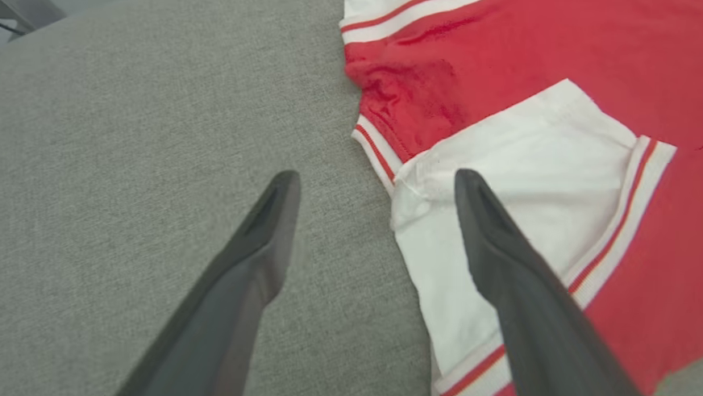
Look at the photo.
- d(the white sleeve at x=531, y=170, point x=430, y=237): 6 centimeters
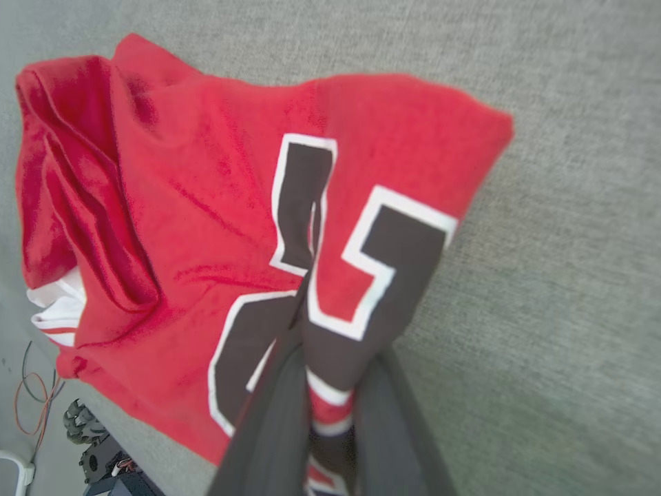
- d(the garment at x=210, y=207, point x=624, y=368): 13 centimeters
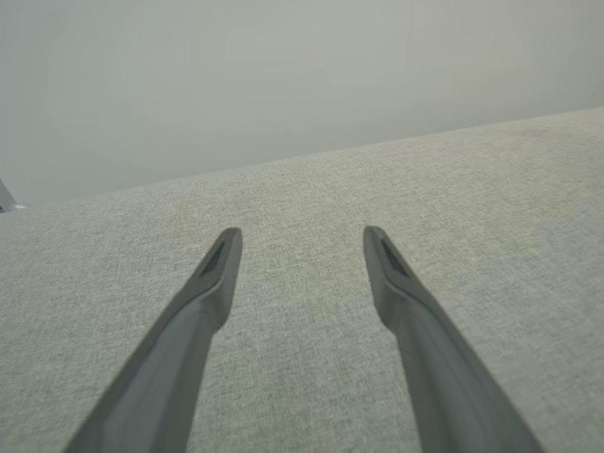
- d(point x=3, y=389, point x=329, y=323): 15 centimeters
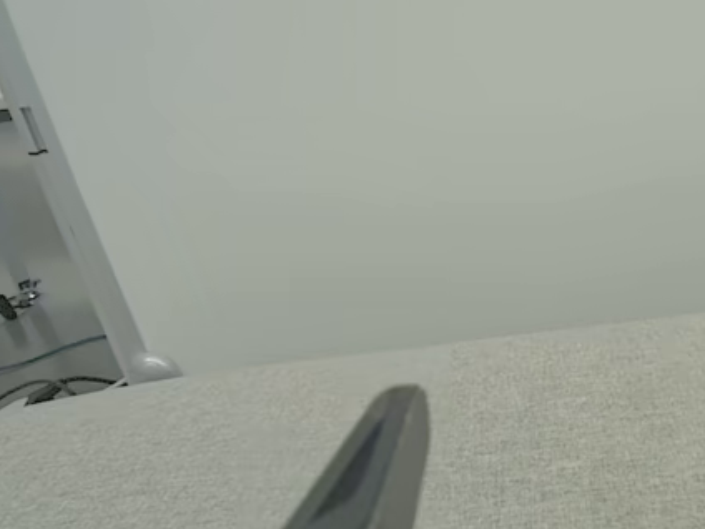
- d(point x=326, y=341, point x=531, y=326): 17 centimeters
